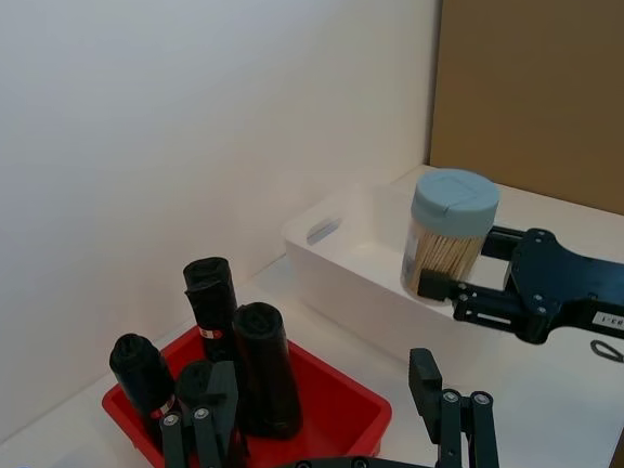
The camera sees the white box near (353, 246) at a depth of 0.694m.
Comparing the point at (320, 168) and the point at (177, 163), the more distant object is the point at (320, 168).
The z-distance from the camera to the point at (512, 106) is 0.751m.
